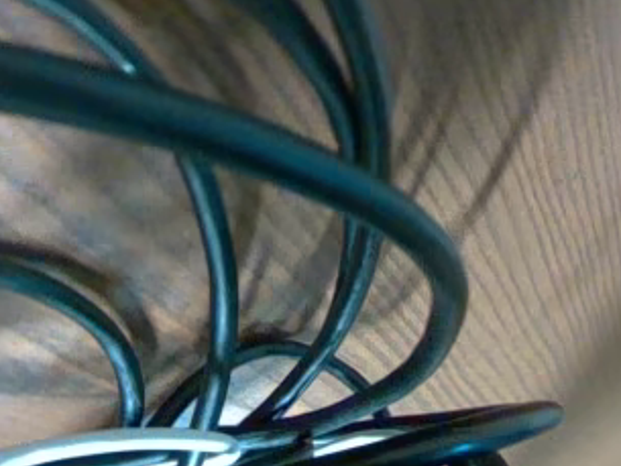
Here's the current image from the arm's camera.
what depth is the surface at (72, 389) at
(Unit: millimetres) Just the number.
150
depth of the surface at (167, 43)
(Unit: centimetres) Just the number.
10.2
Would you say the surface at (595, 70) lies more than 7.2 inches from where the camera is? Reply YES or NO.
NO
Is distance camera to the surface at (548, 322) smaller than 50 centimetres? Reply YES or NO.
YES
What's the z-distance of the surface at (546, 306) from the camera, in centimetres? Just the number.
22.6
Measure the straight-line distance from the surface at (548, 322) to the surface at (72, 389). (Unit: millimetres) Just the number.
165
